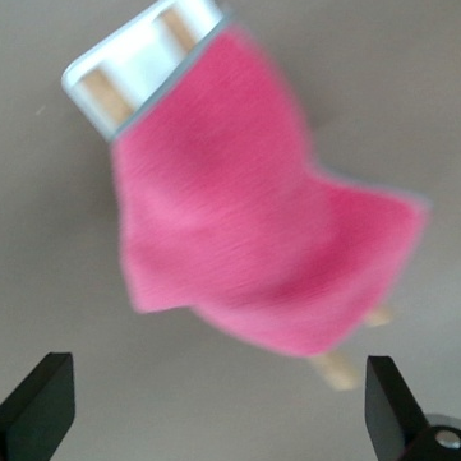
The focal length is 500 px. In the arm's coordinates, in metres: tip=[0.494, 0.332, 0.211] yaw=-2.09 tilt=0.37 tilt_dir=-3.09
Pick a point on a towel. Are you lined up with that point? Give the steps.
Towel: at (243, 235)
Where the gripper would land: (193, 227)
Error right in the image: about 0.024 m
Error up in the image: about -0.004 m
Image right, in the arm's axes = (cos(yaw), sin(yaw)) = (cos(-2.09), sin(-2.09)) = (-0.496, -0.868)
Image up, in the arm's axes = (-sin(yaw), cos(yaw)) = (0.868, -0.496)
Move = error right * image right + error up * image up = 0.024 * (-0.496, -0.868) + (-0.004) * (0.868, -0.496) = (-0.015, -0.019) m
New position = tip + move = (0.494, 0.332) + (-0.015, -0.019) = (0.479, 0.313) m
Distance to move = sqrt((-0.015)^2 + (-0.019)^2) = 0.024 m
Lined up (within 0.02 m)? 0.024 >= 0.02, so no
